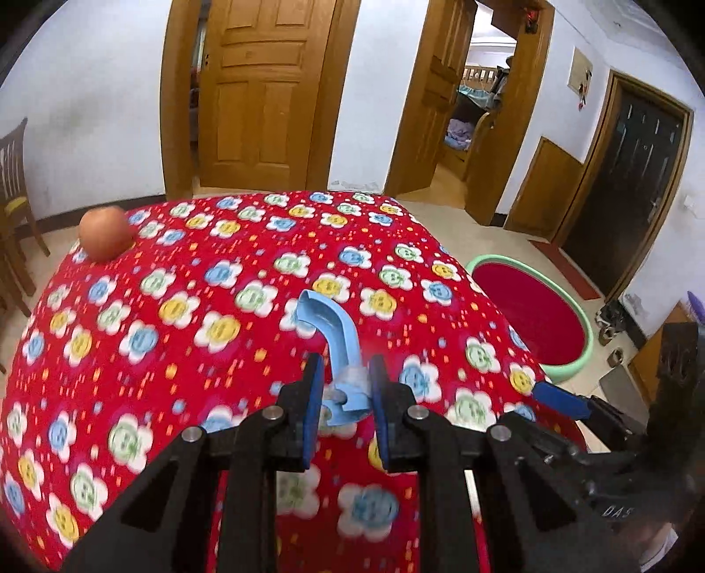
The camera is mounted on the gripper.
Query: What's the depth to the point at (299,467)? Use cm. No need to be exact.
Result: 7cm
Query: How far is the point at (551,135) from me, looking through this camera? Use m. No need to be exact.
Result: 1.41m
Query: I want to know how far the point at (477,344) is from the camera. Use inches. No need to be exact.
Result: 9in
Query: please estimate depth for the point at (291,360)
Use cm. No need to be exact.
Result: 19cm
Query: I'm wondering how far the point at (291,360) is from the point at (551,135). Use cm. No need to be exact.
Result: 240cm
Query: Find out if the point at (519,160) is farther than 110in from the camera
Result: no
